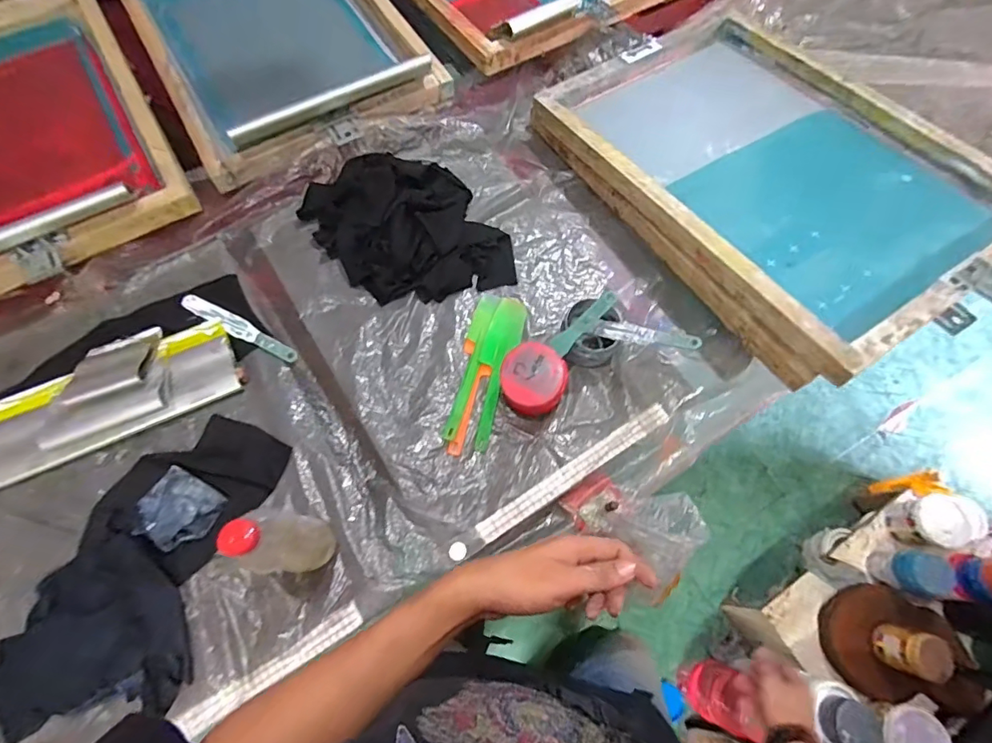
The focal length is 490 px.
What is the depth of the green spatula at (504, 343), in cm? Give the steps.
Opposite edges: (514, 299), (478, 453)
True size ≈ 24.0 cm
Size in pixels = √((514 - 478)² + (453 - 299)²) = 158 px
Depth = focal length × true size / size in pixels = 490 × 24.0 / 158 = 74.4 cm
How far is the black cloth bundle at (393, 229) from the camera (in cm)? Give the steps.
Opposite edges: (312, 236), (510, 236)
True size ≈ 32.2 cm
Size in pixels = 510 - 312 = 198 px
Depth = focal length × true size / size in pixels = 490 × 32.2 / 198 = 79.7 cm
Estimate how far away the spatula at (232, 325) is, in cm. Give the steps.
Opposite edges: (183, 297), (298, 359)
True size ≈ 20.3 cm
Size in pixels = √((298 - 183)² + (359 - 297)²) = 131 px
Depth = focal length × true size / size in pixels = 490 × 20.3 / 131 = 75.9 cm
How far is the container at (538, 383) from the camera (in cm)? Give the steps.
Opposite edges: (534, 341), (534, 417)
True size ≈ 10.9 cm
Size in pixels = 417 - 341 = 76 px
Depth = focal length × true size / size in pixels = 490 × 10.9 / 76 = 70.3 cm
